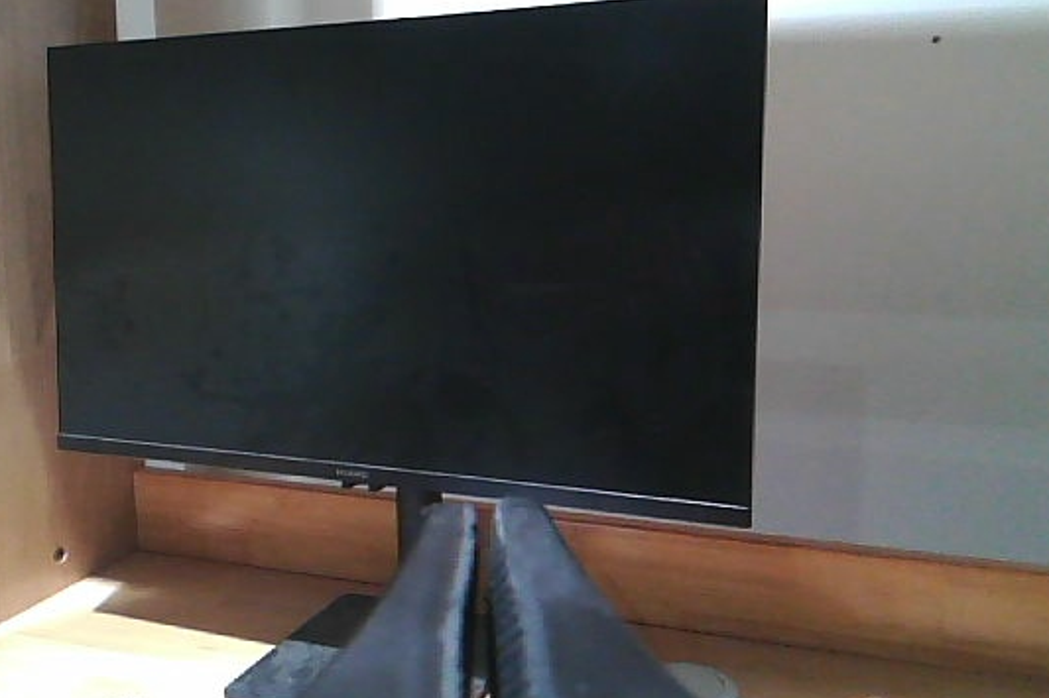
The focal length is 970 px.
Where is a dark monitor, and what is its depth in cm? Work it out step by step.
Location: (412, 244)
Edge pixels: (407, 20), (407, 498)
Size in pixels = 498 - 20 = 478 px
Real size: about 32.6 cm
Depth = focal length * real size / size in pixels = 970 * 32.6 / 478 = 66.2 cm
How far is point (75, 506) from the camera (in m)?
0.904
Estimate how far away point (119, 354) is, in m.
0.757
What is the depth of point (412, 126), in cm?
65.1
